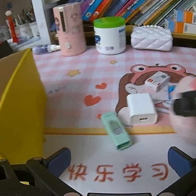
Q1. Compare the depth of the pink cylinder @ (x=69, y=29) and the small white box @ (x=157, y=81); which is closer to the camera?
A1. The small white box.

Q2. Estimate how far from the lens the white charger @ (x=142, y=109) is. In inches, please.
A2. Roughly 10 in.

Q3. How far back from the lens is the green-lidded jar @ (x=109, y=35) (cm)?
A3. Roughly 43 cm.

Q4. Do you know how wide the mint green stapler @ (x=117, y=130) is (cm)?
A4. Roughly 3 cm.

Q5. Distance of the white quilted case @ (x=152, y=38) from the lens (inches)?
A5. Roughly 18 in.

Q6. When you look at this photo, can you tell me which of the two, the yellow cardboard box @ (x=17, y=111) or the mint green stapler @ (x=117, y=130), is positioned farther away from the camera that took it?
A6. The mint green stapler.

